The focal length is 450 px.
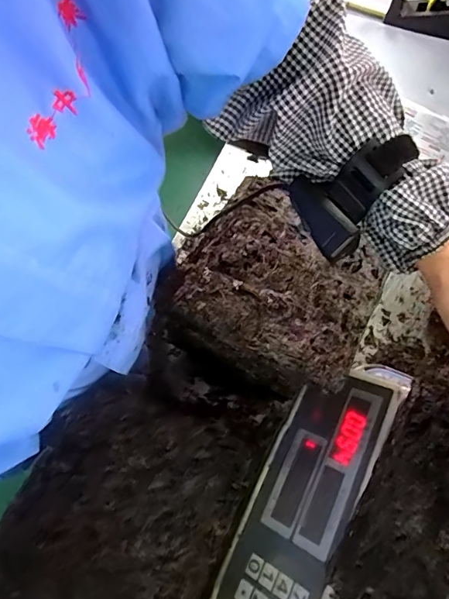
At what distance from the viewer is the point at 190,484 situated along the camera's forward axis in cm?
43.3

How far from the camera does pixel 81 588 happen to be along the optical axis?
39.6 centimetres

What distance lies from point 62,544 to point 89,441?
8.1cm

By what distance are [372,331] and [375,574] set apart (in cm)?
41.6

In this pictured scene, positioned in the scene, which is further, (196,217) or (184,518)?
(196,217)

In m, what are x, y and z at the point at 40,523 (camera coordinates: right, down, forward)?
(-0.152, 0.186, 0.413)

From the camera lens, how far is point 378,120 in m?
0.305

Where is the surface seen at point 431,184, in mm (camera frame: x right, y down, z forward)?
(146, -81, 298)

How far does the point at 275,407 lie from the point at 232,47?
51.0 cm

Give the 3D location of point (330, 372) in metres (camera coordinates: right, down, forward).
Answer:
(0.096, 0.063, 0.400)

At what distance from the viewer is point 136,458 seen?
43.9cm

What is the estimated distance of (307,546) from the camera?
0.426 meters

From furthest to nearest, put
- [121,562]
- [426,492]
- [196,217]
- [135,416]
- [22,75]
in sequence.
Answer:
[196,217] > [135,416] > [121,562] > [426,492] > [22,75]

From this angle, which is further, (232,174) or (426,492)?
(232,174)

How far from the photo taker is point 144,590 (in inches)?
15.75

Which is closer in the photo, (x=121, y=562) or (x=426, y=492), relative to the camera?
(x=426, y=492)

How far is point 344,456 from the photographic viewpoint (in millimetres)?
448

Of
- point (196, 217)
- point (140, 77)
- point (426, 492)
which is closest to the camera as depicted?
point (140, 77)

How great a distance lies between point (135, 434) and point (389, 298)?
0.452 metres

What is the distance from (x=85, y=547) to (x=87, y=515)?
0.023 meters

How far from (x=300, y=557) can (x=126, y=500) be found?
165 millimetres

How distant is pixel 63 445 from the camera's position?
0.440m

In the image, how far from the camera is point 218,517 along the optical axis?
0.424 m
